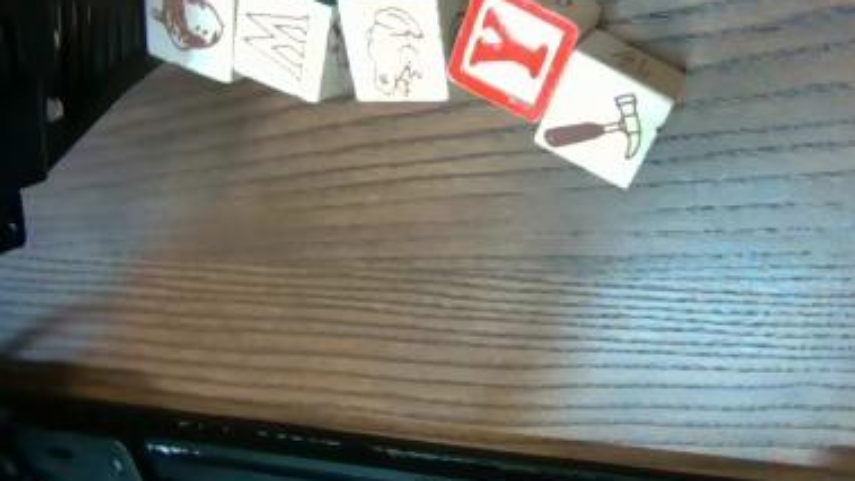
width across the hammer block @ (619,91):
0.029 m.
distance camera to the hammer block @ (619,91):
0.194 m.
